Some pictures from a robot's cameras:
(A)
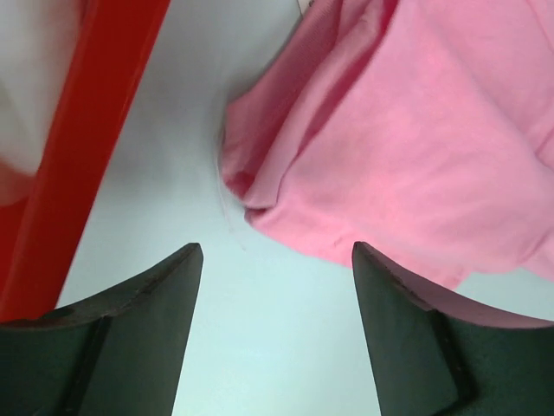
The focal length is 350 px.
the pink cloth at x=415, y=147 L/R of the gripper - Right
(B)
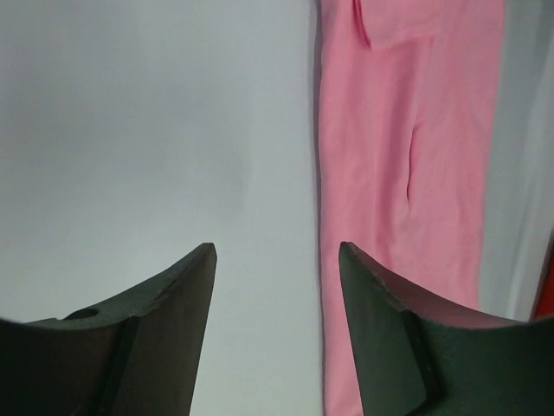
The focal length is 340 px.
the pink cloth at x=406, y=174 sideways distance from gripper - 12 cm right
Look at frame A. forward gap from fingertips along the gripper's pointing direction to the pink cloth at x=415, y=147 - 6 cm
